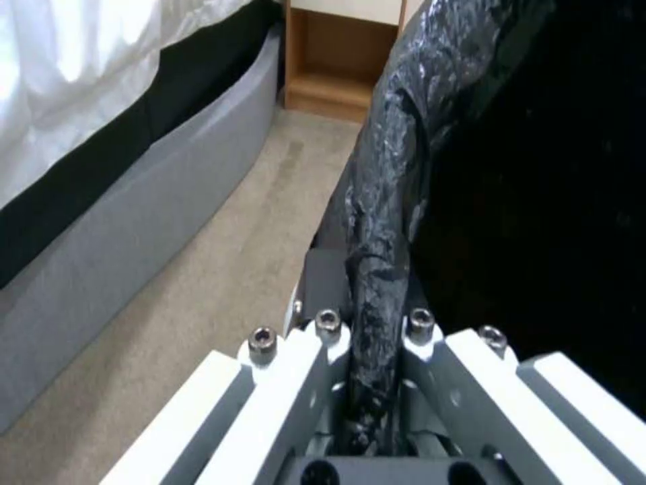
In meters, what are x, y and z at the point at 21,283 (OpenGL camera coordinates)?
(-0.391, -0.041, -0.424)

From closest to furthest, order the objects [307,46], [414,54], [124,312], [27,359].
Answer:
[414,54]
[27,359]
[124,312]
[307,46]

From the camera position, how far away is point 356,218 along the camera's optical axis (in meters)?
0.11

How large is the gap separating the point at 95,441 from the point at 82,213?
25.0 cm

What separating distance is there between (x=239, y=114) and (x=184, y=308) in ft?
1.32

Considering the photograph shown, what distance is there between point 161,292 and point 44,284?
0.21m

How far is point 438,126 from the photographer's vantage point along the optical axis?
11.7cm

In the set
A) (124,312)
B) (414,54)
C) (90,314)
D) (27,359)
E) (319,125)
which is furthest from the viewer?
(319,125)

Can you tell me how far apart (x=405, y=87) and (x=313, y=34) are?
1.43m

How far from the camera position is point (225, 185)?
84.0cm

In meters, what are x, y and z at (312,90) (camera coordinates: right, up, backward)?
(-0.039, 0.427, -1.241)

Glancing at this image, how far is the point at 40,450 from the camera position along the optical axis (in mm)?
452

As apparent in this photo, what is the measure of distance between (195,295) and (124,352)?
142 millimetres

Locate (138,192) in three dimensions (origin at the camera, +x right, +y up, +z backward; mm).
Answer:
(-328, 65, -583)

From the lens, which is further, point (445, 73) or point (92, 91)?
point (92, 91)

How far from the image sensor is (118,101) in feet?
1.49

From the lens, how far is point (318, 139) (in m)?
1.13

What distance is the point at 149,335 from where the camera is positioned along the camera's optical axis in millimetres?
588

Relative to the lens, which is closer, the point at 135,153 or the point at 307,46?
the point at 135,153

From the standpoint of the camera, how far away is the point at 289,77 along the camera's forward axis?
1217 millimetres

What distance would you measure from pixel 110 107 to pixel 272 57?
2.339 ft

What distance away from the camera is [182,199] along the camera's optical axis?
2.283 feet

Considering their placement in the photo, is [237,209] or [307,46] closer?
[237,209]
